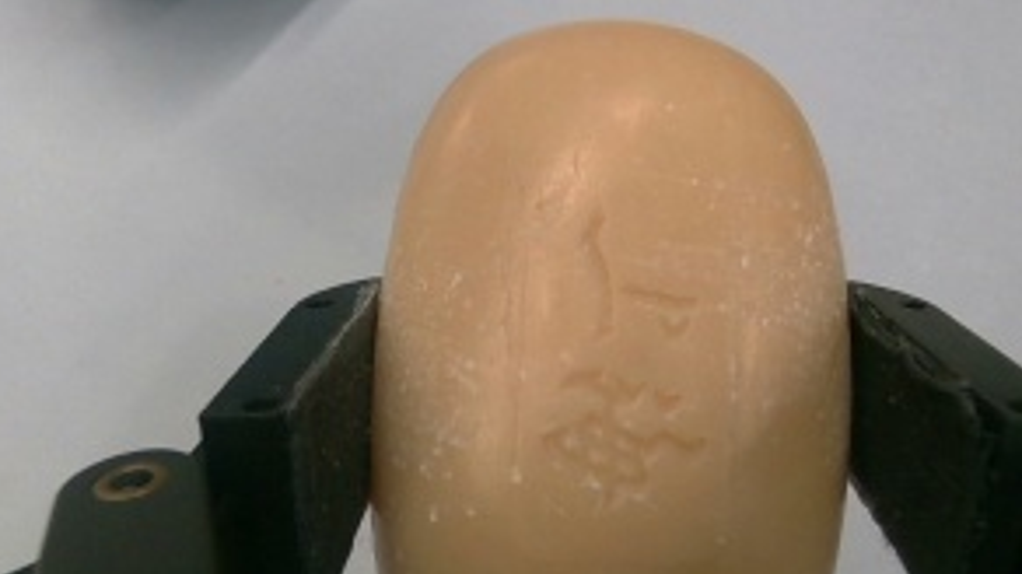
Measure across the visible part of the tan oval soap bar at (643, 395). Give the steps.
Actual size ≈ 5.3 cm
Edge pixels: (376, 395), (845, 395)
Size in the image = 845 - 376 = 469 px
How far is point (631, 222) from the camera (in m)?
0.08
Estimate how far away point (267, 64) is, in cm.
22.4
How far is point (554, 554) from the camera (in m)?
0.07
